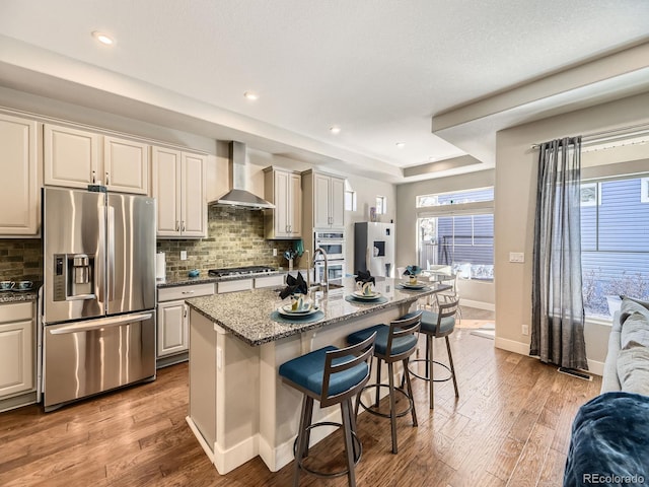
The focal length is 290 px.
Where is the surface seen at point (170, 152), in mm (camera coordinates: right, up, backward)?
(-1817, 1074, -3408)

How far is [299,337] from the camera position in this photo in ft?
6.11

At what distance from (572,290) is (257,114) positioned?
4129mm

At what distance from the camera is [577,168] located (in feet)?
10.1

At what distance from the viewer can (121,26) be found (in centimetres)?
213

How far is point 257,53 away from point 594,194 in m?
3.85

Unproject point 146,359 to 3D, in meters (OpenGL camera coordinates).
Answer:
(-1.75, -1.14, -2.84)

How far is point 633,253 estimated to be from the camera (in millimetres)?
3014

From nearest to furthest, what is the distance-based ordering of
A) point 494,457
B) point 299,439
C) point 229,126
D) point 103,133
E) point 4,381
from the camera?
point 299,439, point 494,457, point 4,381, point 103,133, point 229,126

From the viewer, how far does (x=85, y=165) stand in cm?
283

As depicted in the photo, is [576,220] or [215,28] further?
[576,220]

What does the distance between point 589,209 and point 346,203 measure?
371 centimetres

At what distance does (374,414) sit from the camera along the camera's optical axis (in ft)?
7.12

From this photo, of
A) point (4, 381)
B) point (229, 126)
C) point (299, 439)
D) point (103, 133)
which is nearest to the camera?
point (299, 439)

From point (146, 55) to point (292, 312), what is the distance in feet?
8.21

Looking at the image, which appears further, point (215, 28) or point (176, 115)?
point (176, 115)

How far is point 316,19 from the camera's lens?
207 centimetres

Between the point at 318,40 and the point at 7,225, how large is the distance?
3053 mm

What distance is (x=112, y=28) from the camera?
2.15 metres

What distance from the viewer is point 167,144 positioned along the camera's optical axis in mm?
3402

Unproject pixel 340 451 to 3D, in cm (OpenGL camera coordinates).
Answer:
(10, -138, -191)

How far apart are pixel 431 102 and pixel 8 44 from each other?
152 inches

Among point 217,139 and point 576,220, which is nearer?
point 576,220
